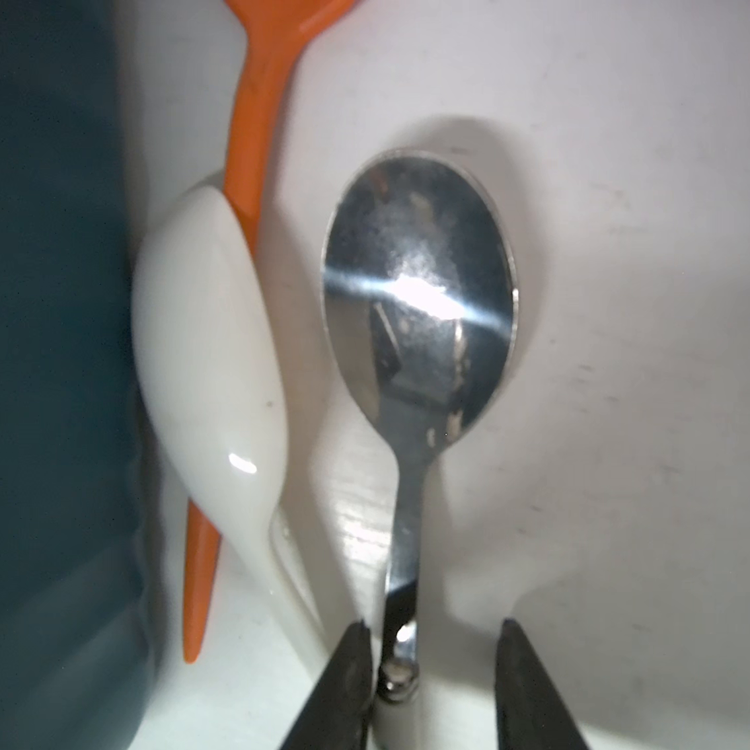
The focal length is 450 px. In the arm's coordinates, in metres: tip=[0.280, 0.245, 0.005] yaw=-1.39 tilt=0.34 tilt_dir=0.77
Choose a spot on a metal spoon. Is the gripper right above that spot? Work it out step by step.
Metal spoon: at (418, 296)
Spot straight below the gripper: (421, 649)
Error right in the image ~ 0.001 m
Error up in the image ~ 0.068 m
Image right, in the arm's axes = (cos(yaw), sin(yaw)) = (cos(-1.39), sin(-1.39)) = (0.180, -0.984)
Image up, in the arm's axes = (-sin(yaw), cos(yaw)) = (0.984, 0.180)
Move = error right * image right + error up * image up = 0.001 * (0.180, -0.984) + 0.068 * (0.984, 0.180) = (0.067, 0.011) m
Goal = tip + move = (0.280, 0.245) + (0.067, 0.011) = (0.347, 0.256) m
Distance to move = sqrt(0.067**2 + 0.011**2) = 0.068 m
Lined up (within 0.02 m)? 0.068 >= 0.02, so no
